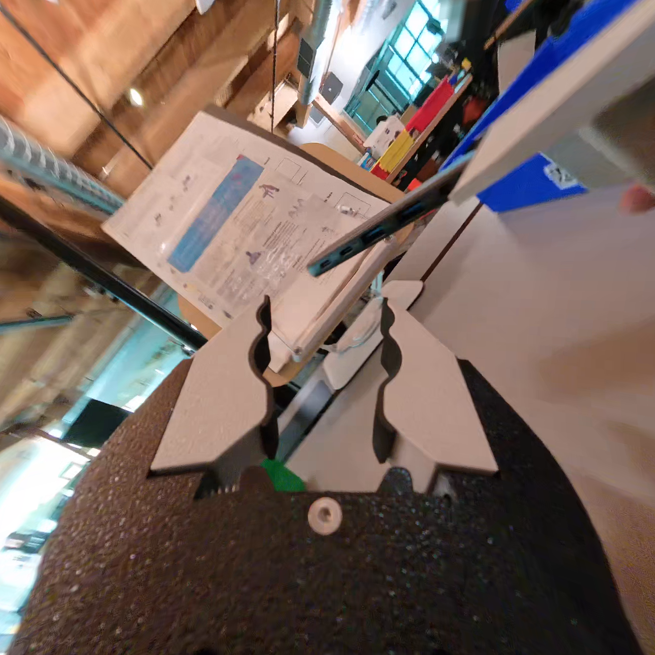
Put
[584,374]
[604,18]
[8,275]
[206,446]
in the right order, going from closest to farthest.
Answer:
1. [206,446]
2. [584,374]
3. [604,18]
4. [8,275]

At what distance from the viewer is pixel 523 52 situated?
2.363 metres

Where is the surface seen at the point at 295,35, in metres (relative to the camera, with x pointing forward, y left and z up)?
(4.954, 0.575, 5.261)

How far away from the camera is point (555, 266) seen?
245mm

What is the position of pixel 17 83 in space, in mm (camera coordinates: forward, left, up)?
(2209, 2494, 1959)

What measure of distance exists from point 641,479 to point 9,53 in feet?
12.519

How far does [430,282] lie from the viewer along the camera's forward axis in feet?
1.393

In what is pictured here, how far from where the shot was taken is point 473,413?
0.074 metres

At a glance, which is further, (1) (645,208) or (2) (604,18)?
(2) (604,18)

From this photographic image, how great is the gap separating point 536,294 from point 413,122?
7.122ft

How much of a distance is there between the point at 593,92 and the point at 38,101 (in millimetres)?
3916

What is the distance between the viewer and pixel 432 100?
5.788 ft

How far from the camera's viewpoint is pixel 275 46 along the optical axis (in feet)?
12.175

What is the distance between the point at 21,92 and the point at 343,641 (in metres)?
3.912

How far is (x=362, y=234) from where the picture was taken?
0.464 feet

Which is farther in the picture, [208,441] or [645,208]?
[645,208]

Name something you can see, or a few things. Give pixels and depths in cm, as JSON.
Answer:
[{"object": "hub", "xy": [375, 234], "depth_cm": 14.3}]

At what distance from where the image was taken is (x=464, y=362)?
92mm
